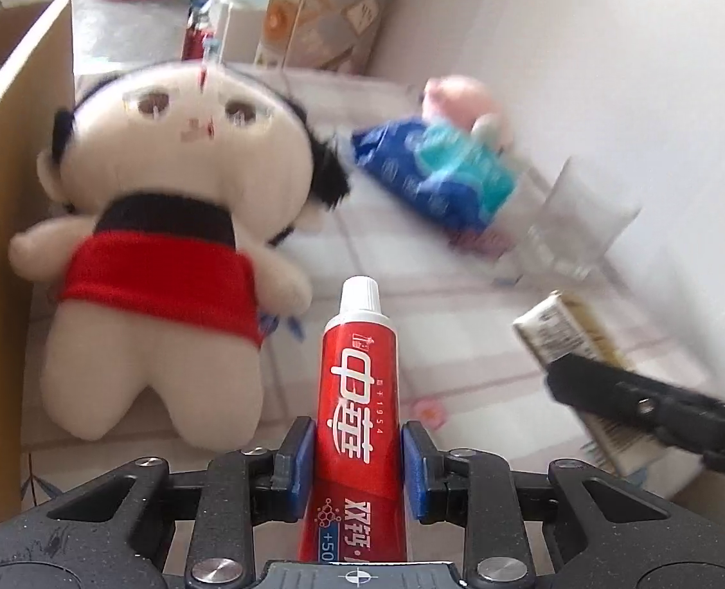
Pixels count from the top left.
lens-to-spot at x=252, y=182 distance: 20 centimeters.
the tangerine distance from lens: Not in the image.
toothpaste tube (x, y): x=358, y=408
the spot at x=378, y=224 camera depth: 35 centimeters.
